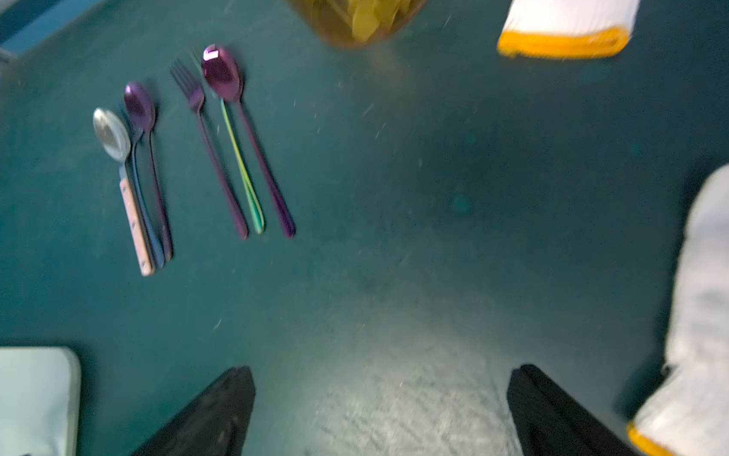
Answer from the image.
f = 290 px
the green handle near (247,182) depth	29.6 cm
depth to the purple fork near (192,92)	34.8 cm
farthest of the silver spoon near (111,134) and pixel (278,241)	The silver spoon near (111,134)
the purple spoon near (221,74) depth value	31.0 cm
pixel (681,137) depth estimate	16.9 cm
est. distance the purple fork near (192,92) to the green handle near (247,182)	14.5 cm
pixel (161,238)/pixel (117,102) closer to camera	Pixel (161,238)
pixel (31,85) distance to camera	51.1 cm
